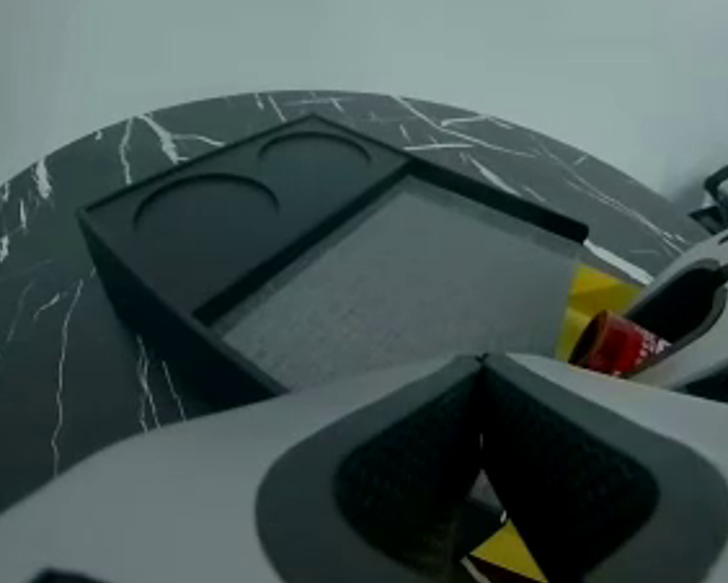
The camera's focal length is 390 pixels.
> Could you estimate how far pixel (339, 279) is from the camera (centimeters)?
22.6 cm
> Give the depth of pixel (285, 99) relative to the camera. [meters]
0.558 m
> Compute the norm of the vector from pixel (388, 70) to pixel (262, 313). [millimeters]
602 mm
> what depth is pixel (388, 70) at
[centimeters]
64.1 cm
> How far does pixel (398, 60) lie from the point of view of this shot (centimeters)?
63.2 cm
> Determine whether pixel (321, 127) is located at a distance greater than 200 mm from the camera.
Yes
